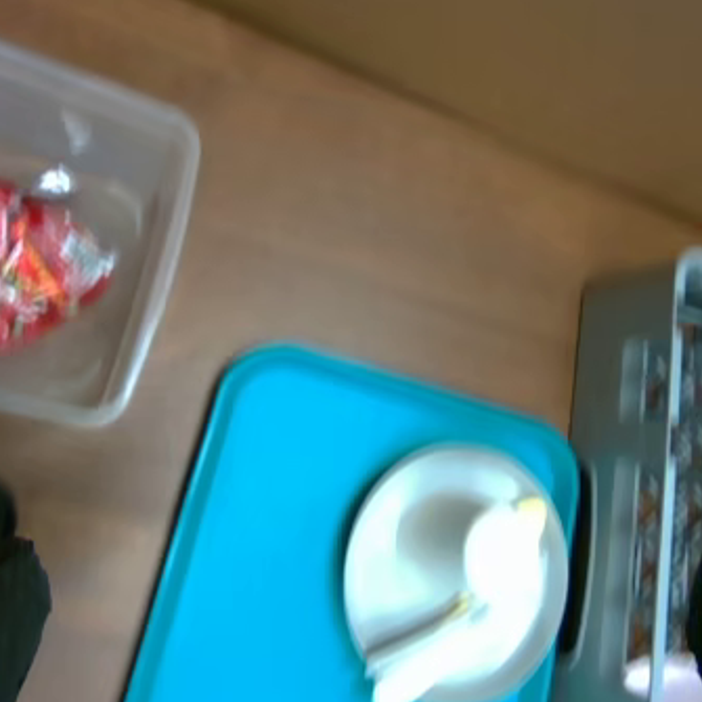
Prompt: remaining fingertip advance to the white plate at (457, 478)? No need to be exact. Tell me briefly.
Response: It's 35 cm.

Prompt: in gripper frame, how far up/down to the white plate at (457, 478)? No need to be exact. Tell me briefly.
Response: You'd move 26 cm down.

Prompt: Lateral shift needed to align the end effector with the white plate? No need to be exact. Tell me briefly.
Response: Looks like 7 cm to the right.

